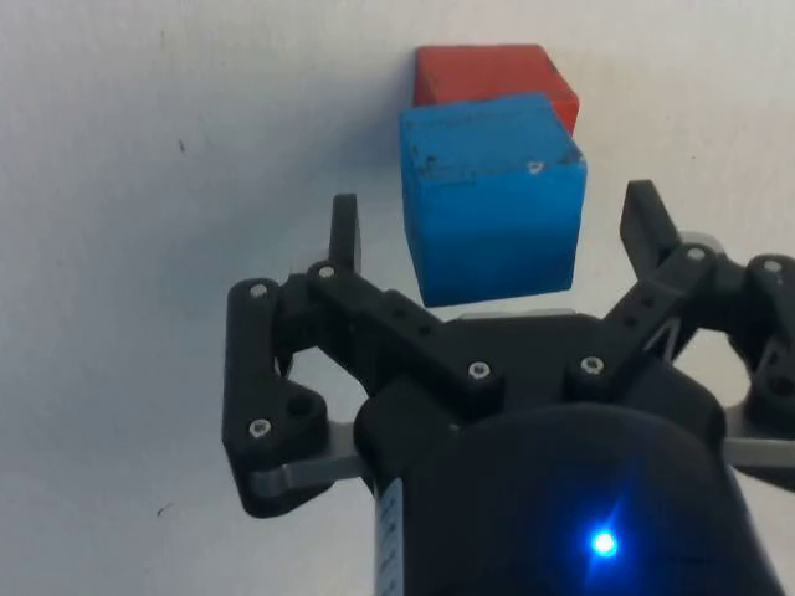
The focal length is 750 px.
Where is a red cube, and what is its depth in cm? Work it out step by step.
Pixel: (495, 80)
Opposite edges: (415, 63), (575, 94)
Apparent size = √((575 − 415)² + (94 − 63)²) = 163 px
Actual size ≈ 6.1 cm
Distance from the camera = focal length × actual size / apparent size = 750 × 6.1 / 163 = 28.1 cm
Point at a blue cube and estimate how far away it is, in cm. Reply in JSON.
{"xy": [495, 193], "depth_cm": 20.2}
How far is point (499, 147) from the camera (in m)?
0.211
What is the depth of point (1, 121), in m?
0.289
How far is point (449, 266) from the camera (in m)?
0.217
